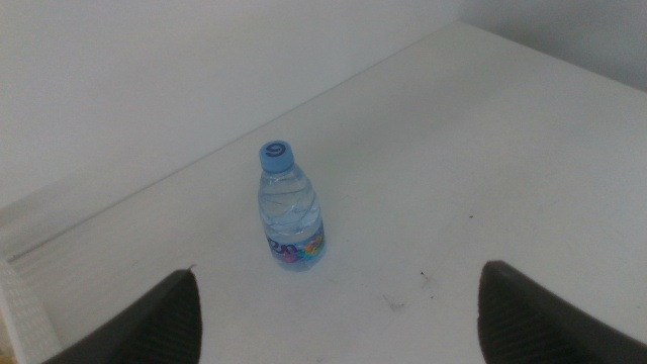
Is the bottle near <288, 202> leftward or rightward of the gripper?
Easy: left.

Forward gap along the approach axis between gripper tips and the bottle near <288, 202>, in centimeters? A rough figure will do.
I'd say 31 centimeters.

